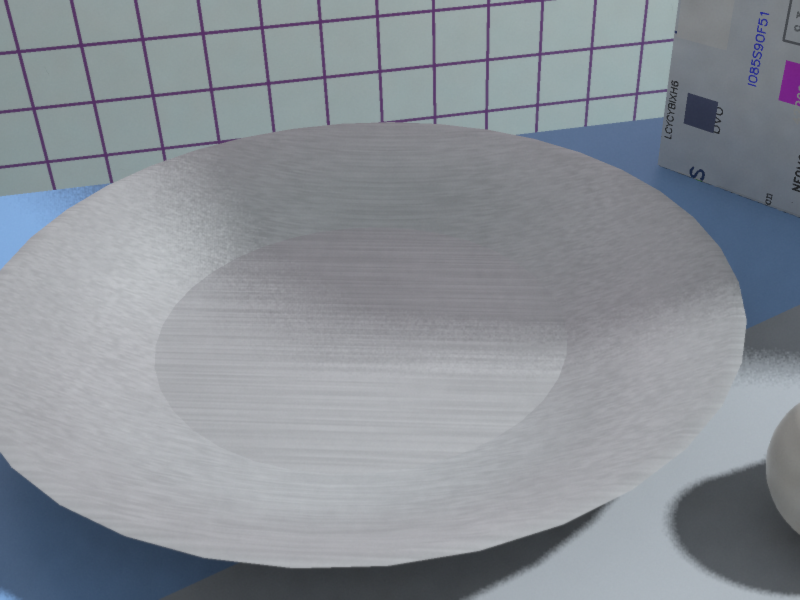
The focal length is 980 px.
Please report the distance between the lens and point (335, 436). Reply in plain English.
About 23.6 cm.
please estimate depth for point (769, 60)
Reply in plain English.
I'd say 31.1 cm.
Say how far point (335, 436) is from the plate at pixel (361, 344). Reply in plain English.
Somewhere around 3.7 cm.
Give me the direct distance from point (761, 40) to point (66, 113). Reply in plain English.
My estimate is 38.5 cm.
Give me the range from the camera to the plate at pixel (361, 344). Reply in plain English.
26.7 cm.
